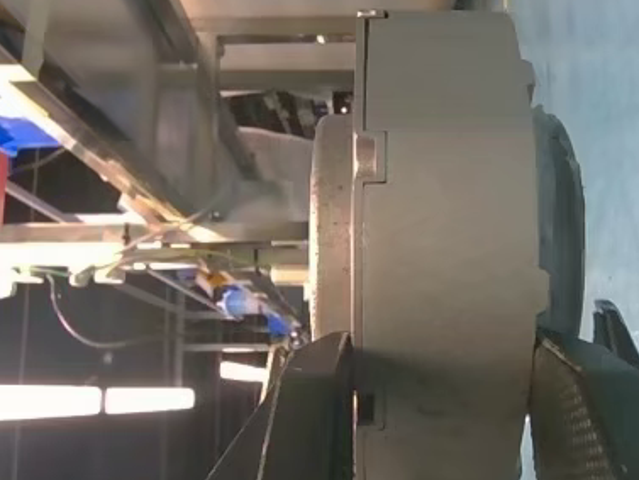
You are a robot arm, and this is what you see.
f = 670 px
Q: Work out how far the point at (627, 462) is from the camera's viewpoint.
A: 2.5 inches.
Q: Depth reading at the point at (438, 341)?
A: Close to 3.6 inches.
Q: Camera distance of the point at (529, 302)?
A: 3.5 inches from the camera.
